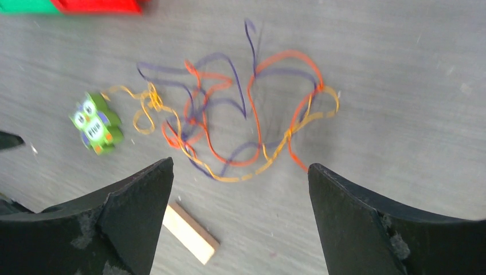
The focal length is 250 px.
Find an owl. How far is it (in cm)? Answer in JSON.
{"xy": [97, 121], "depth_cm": 31.0}
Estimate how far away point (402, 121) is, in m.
0.215
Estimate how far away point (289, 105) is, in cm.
24.7
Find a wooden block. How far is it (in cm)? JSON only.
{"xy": [181, 224], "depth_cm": 28.4}
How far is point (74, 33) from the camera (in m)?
0.338
